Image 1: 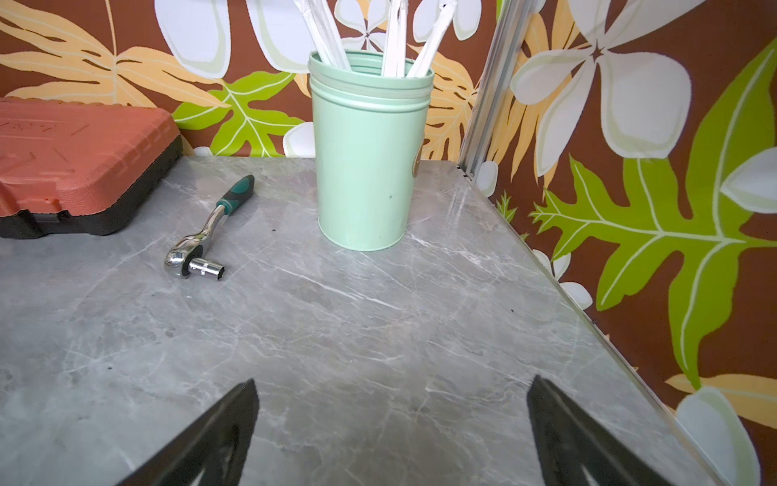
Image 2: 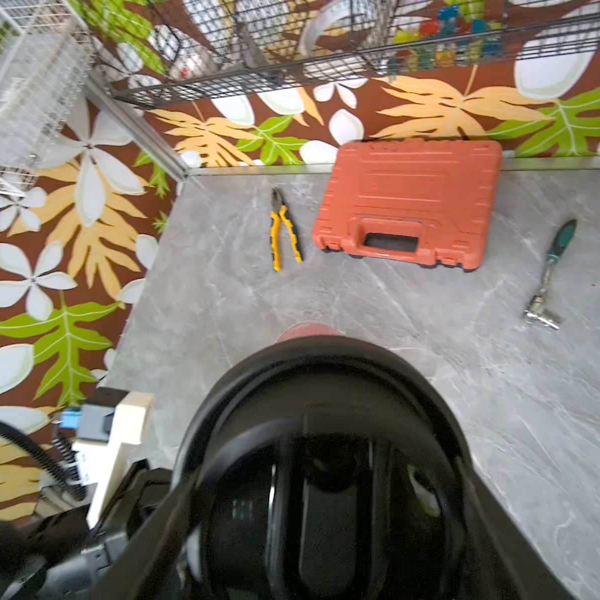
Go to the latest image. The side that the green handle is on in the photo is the right.
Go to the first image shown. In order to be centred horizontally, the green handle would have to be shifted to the right.
